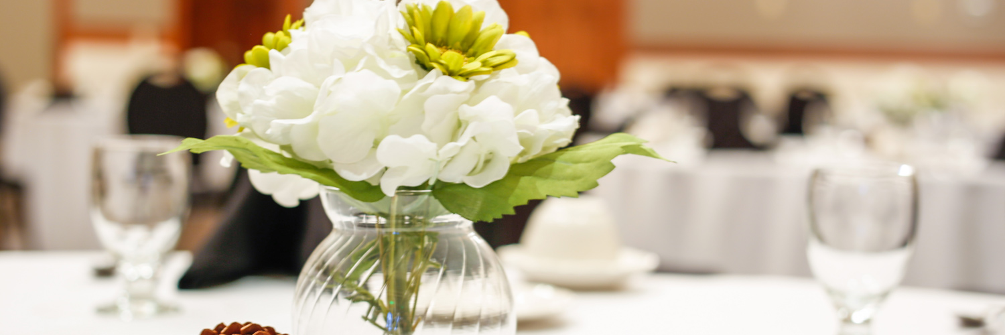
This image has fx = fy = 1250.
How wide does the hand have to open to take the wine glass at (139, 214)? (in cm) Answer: 8.1cm
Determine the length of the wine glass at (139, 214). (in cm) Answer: 15.6cm
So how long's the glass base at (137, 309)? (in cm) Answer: 6.9cm
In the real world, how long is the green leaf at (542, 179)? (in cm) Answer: 14.0cm
